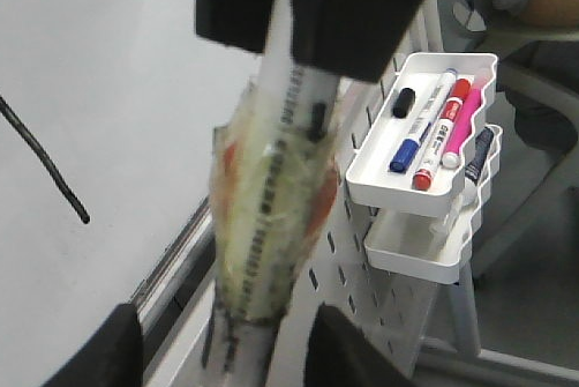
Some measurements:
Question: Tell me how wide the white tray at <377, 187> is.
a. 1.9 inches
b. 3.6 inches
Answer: b.

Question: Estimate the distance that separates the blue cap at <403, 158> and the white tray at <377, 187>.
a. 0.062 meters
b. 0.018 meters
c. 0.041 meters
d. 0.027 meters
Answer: c.

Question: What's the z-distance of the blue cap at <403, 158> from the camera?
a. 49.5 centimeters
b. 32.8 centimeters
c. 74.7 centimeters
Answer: a.

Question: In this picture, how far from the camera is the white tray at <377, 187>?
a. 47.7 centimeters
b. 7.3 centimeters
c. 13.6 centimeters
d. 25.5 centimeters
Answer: a.

